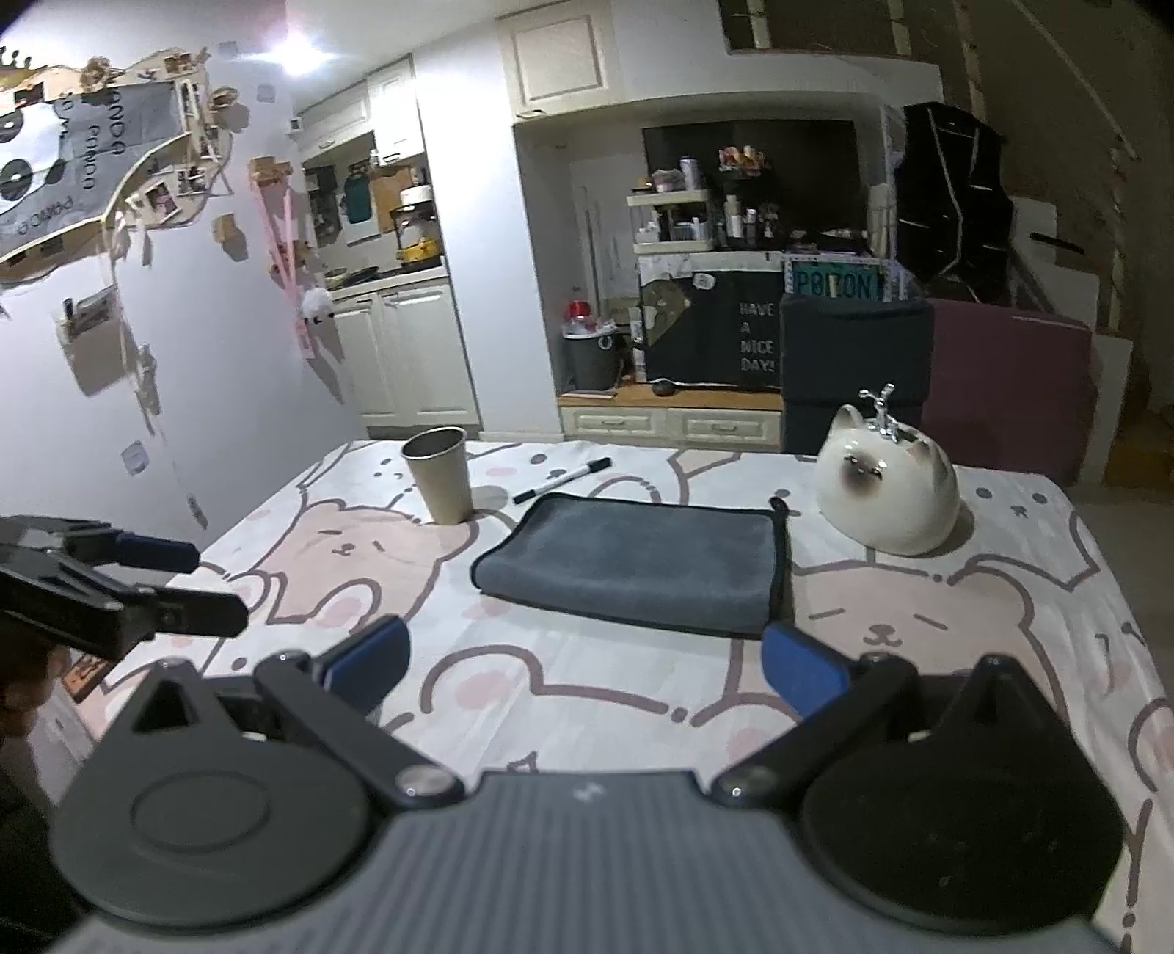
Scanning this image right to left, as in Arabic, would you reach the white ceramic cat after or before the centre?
Before.
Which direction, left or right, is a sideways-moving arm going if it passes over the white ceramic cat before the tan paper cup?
Left.
